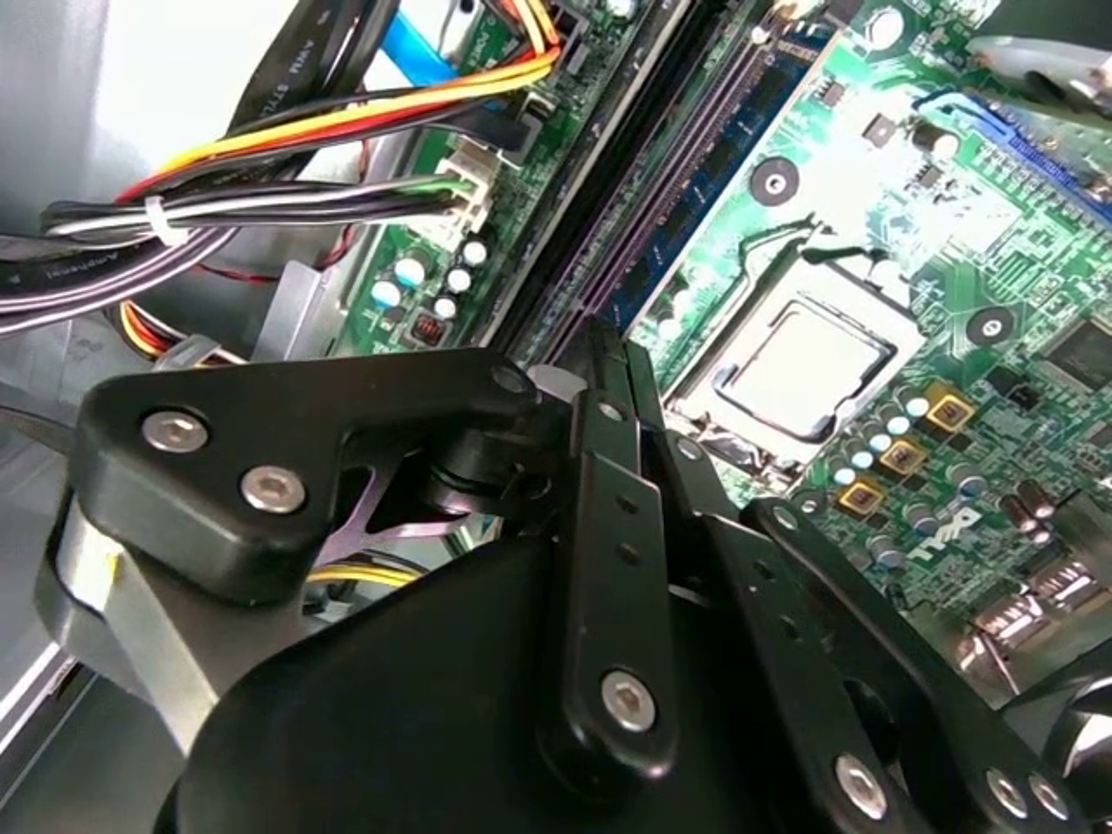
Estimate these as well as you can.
(1) How wide is the processor socket where the fingers would close on it? No need to be exact.
Solution: Best guess: 56 mm.
